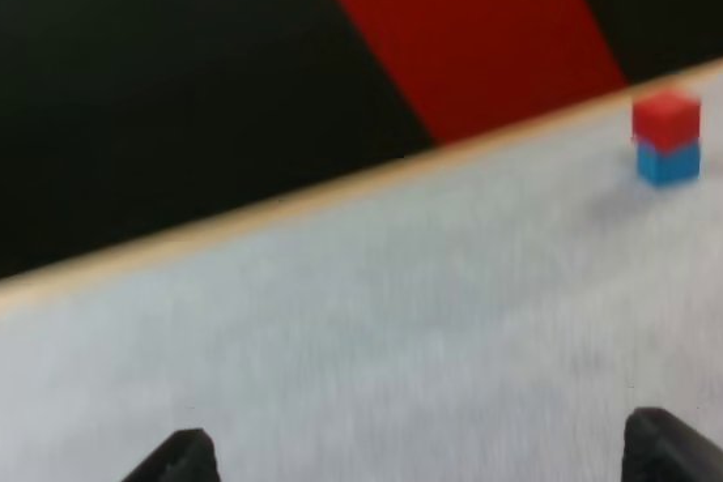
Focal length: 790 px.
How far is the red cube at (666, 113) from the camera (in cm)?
67.5
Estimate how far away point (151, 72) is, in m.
1.021
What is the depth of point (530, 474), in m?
0.464
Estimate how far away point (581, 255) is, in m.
0.637
